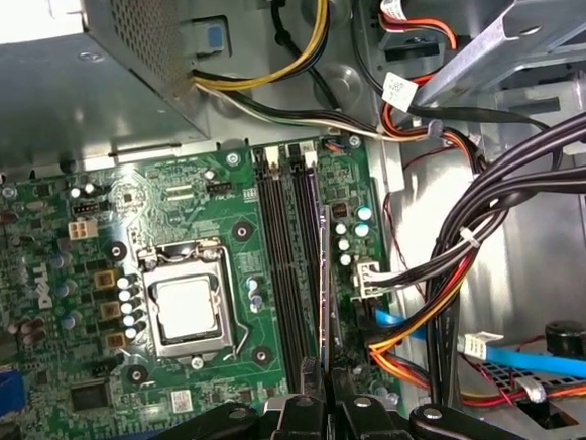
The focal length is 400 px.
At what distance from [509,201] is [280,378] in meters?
0.161

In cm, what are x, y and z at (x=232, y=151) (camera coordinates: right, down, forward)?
(-3.6, -4.0, 23.7)

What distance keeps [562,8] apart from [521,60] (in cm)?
3.6

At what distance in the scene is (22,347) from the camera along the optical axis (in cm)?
23.8

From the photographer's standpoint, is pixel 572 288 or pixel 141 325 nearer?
pixel 141 325

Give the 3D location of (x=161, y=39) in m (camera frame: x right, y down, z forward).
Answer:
(-0.055, -0.076, 0.168)

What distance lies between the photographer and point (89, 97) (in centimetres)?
14.0

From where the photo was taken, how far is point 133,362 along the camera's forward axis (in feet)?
0.787

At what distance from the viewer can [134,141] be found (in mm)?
224

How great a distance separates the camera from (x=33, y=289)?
23.8 centimetres

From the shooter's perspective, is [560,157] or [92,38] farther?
[560,157]

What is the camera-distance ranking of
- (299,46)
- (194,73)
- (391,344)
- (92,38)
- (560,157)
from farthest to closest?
(299,46), (194,73), (391,344), (560,157), (92,38)

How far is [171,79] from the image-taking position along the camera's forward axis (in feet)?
0.573

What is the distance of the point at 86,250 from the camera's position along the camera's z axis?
0.238 metres

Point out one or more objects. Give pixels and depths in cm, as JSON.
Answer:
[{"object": "motherboard", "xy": [197, 197], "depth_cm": 23.8}, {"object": "small tag", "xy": [400, 91], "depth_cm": 16.5}]

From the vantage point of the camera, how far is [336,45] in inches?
9.75

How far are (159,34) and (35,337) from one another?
0.184 meters

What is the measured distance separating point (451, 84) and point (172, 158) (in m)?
0.161
